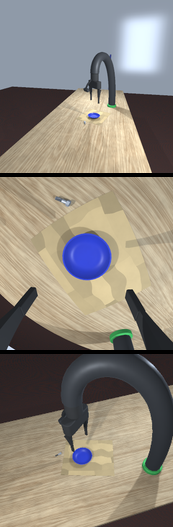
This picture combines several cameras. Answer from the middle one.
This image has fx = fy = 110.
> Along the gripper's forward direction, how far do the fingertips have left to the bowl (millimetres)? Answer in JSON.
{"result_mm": 135}
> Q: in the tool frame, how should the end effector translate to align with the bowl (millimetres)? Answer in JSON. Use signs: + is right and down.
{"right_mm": 4, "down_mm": -4}
